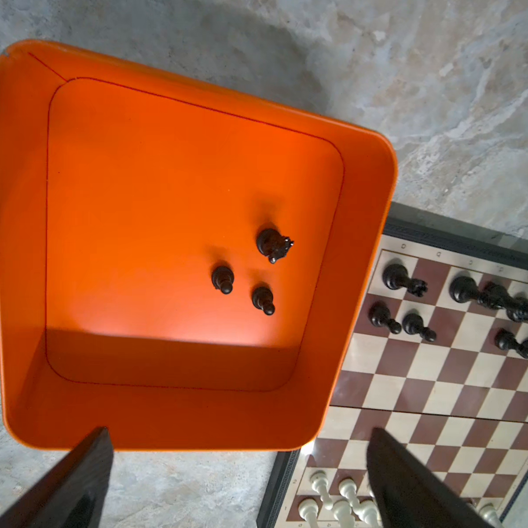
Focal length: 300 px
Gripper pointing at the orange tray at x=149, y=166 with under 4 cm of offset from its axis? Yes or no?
No.
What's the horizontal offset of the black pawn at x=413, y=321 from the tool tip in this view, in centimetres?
13.4 right
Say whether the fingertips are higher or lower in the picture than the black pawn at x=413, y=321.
Lower.
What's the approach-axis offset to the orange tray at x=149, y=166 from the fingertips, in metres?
0.127
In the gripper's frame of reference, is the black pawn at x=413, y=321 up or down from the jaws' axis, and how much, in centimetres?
4.5 down
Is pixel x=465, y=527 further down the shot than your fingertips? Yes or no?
Yes.
